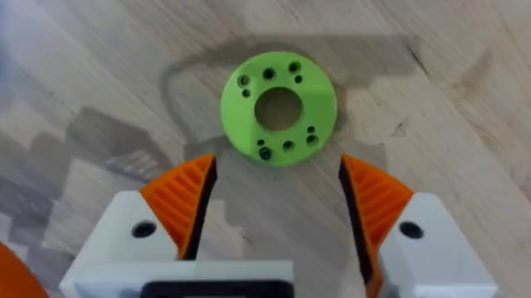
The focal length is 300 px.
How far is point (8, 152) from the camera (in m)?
0.252
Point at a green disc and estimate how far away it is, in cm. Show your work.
Pixel: (277, 70)
Opposite edges: (227, 82), (330, 133)
Span in pixels = √((330 - 227)² + (133 - 82)²) = 115 px
True span ≈ 8.8 cm
Depth = focal length · true span / span in pixels = 300 · 8.8 / 115 = 23.0 cm
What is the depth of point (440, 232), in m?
0.095
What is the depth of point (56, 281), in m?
0.291
